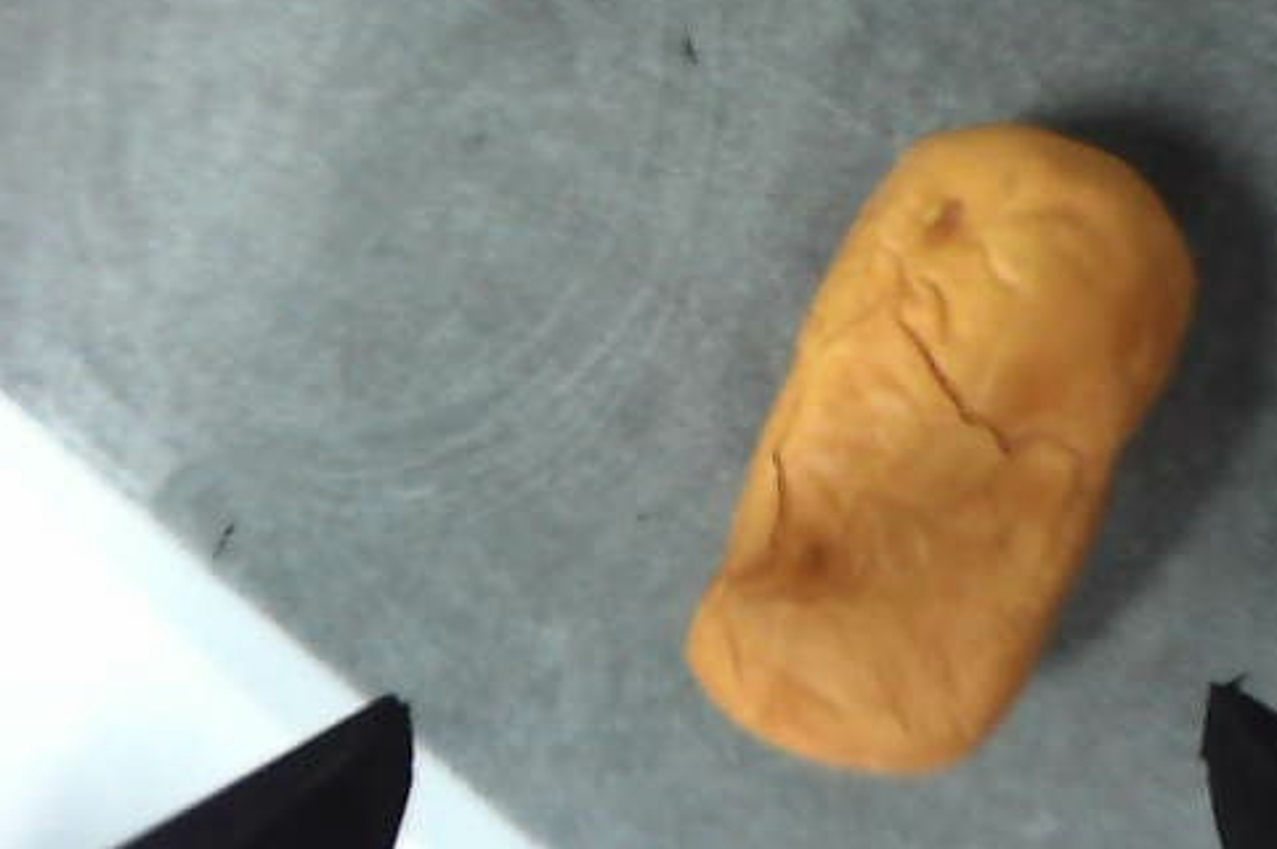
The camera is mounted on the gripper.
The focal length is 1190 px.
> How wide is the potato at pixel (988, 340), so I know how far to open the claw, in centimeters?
4.4
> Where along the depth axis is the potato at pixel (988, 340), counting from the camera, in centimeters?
14.5
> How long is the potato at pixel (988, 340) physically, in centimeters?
8.8
